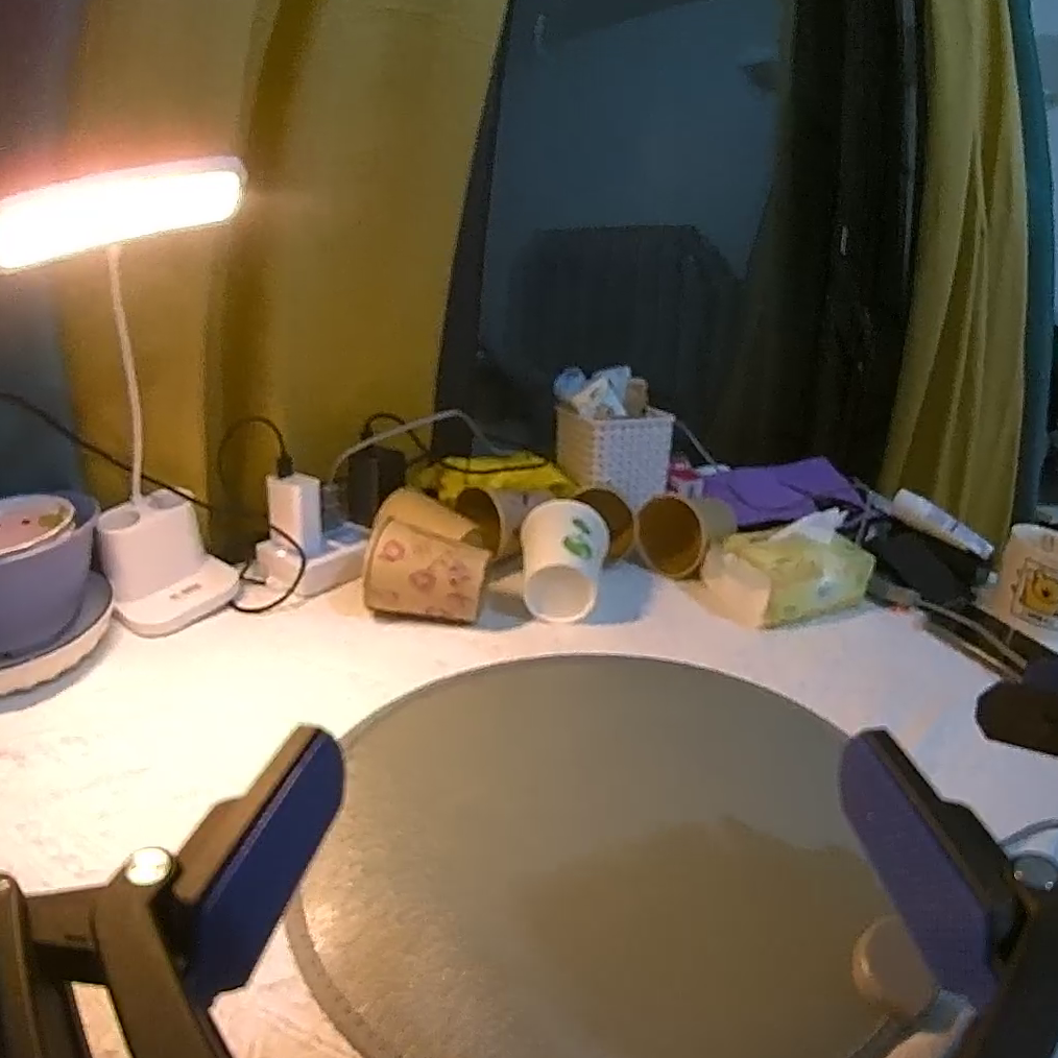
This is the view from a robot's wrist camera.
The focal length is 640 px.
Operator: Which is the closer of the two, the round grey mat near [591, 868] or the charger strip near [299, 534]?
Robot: round grey mat
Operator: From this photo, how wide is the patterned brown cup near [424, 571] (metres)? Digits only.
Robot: 0.06
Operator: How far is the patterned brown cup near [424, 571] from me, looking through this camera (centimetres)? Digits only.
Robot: 44
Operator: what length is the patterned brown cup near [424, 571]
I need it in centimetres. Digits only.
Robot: 9
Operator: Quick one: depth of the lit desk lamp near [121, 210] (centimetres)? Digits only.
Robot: 24
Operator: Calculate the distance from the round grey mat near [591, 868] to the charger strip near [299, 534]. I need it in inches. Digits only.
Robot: 14
